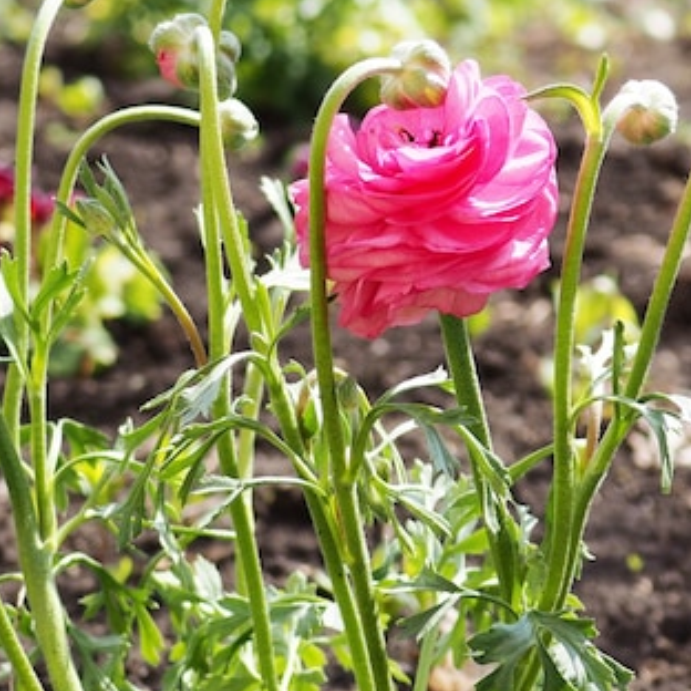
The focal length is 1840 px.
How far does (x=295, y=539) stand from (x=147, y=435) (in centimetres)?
128

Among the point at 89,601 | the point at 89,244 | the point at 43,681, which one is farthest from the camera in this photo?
the point at 89,244

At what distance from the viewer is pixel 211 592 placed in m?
1.65

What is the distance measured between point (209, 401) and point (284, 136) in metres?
3.25

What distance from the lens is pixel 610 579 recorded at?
2617 mm

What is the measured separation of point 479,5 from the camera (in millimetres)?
5418

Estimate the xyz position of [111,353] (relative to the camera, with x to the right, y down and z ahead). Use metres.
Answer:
(-0.39, 0.01, 3.11)

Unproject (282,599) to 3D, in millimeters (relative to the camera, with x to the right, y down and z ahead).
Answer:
(-53, 212, 1537)

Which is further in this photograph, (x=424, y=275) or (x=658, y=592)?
(x=658, y=592)

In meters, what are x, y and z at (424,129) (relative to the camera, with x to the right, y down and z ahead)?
(0.06, -0.15, 1.32)

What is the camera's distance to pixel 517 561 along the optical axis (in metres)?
1.42

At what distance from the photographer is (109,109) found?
179 inches

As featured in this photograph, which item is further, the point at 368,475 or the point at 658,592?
the point at 658,592

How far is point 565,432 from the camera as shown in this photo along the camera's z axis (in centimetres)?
136

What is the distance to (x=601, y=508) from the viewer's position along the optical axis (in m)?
2.85

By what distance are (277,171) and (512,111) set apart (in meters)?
2.92

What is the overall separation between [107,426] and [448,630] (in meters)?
1.49

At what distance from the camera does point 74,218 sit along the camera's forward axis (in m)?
1.40

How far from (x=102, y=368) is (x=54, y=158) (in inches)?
45.1

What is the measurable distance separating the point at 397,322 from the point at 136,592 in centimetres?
42

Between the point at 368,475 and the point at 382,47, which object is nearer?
the point at 368,475

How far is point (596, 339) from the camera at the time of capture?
3292mm

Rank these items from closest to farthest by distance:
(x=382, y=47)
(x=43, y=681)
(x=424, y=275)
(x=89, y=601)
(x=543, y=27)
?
(x=424, y=275)
(x=89, y=601)
(x=43, y=681)
(x=382, y=47)
(x=543, y=27)
